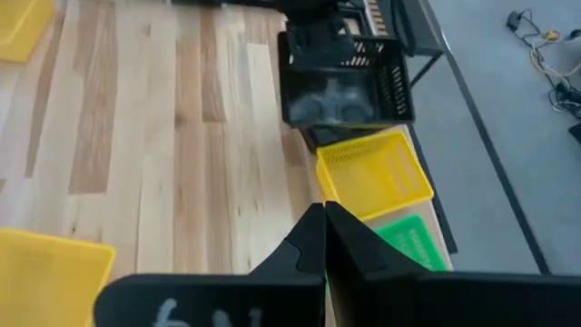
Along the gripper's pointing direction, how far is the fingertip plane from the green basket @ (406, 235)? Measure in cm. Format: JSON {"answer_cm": 25.3}
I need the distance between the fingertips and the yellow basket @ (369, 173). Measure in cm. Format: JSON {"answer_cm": 40.5}
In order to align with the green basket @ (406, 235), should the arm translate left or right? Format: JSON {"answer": "right"}
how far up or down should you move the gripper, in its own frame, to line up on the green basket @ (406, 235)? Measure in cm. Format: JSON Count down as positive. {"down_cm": 18.1}
